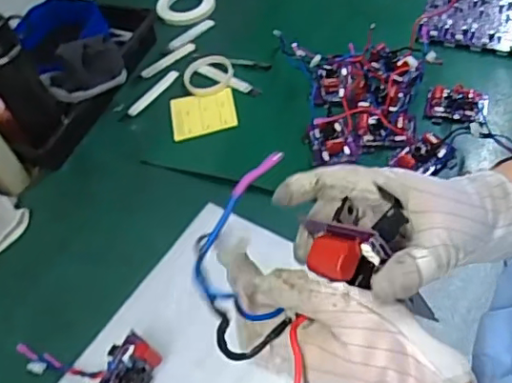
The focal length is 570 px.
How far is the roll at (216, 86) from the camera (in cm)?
103.5
